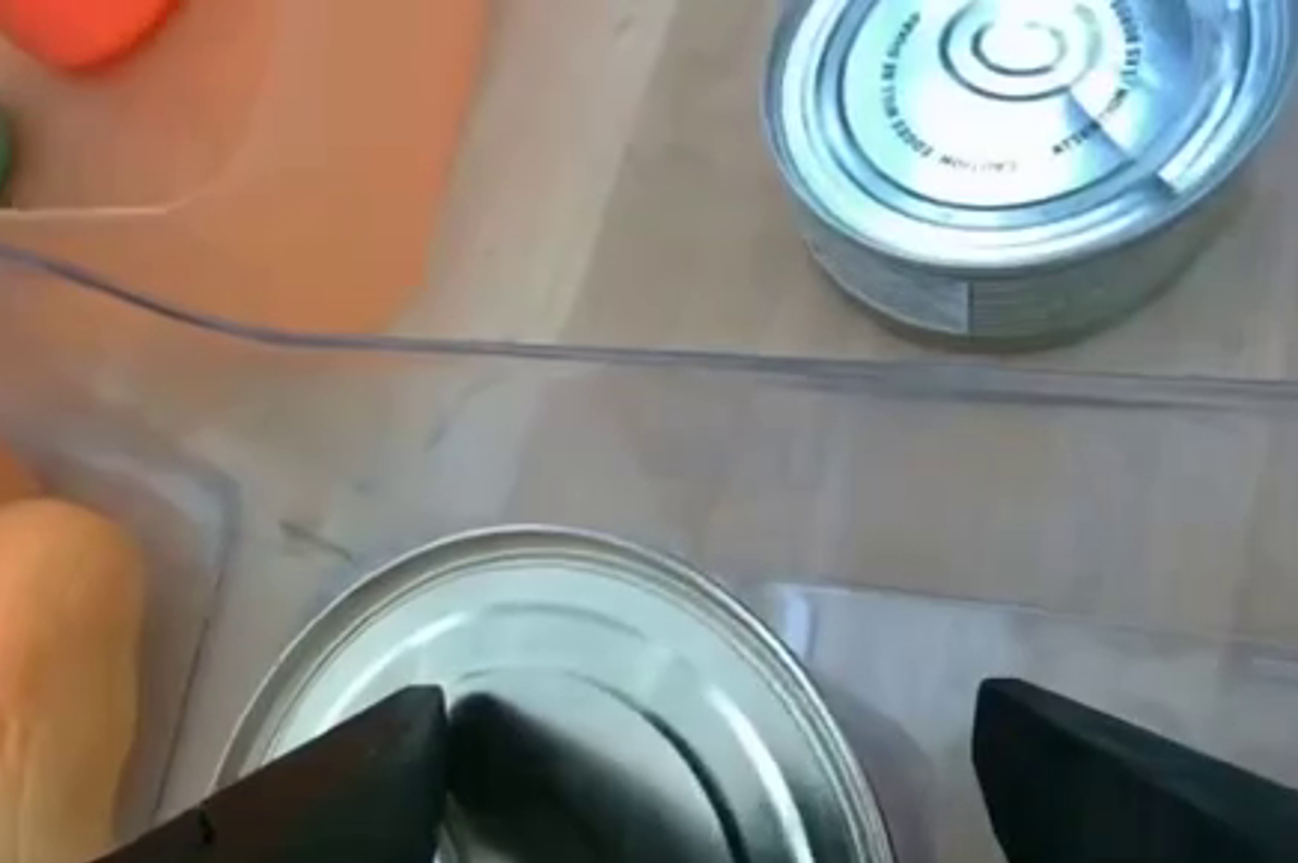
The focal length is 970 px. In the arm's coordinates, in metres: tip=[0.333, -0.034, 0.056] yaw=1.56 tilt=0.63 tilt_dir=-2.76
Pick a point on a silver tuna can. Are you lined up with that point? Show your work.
Silver tuna can: at (1013, 138)
Where the gripper would land if it went straight down: (781, 735)
Offset right in the image: about 0.043 m
Offset up in the image: about 0.088 m
Image right, in the arm's axes = (cos(yaw), sin(yaw)) = (cos(1.56), sin(1.56)) = (0.011, 1.000)
Image up, in the arm's axes = (-sin(yaw), cos(yaw)) = (-1.000, 0.011)
Move = offset right * image right + offset up * image up = 0.043 * (0.011, 1.000) + 0.088 * (-1.000, 0.011) = (-0.088, 0.044) m
New position = tip + move = (0.333, -0.034) + (-0.088, 0.044) = (0.245, 0.010) m
Distance to move = sqrt((-0.088)^2 + 0.044^2) = 0.098 m
Lined up (within 0.02 m)? 0.098 >= 0.02, so no
